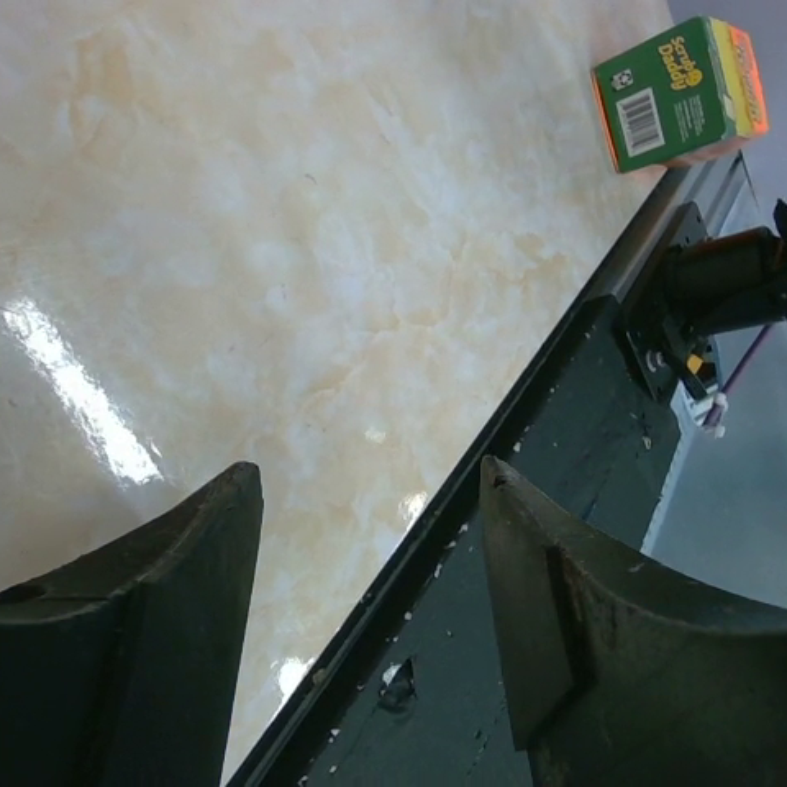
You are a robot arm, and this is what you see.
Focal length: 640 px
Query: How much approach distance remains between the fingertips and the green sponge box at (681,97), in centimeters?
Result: 30.3 cm along the approach axis.
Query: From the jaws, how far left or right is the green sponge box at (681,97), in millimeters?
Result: That's 187 mm right.
